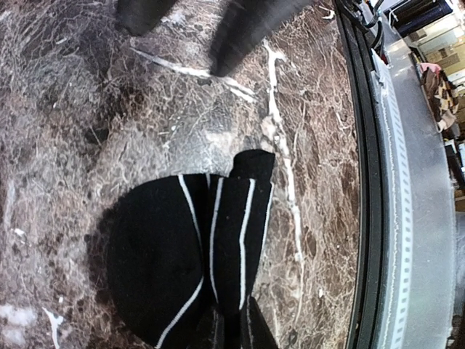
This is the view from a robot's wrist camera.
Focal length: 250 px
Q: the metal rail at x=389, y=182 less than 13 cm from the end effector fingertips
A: no
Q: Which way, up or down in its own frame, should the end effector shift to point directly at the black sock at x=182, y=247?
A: up
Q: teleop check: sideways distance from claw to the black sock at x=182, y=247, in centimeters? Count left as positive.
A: 1.8
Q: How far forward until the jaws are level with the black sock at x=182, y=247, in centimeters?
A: 0.7
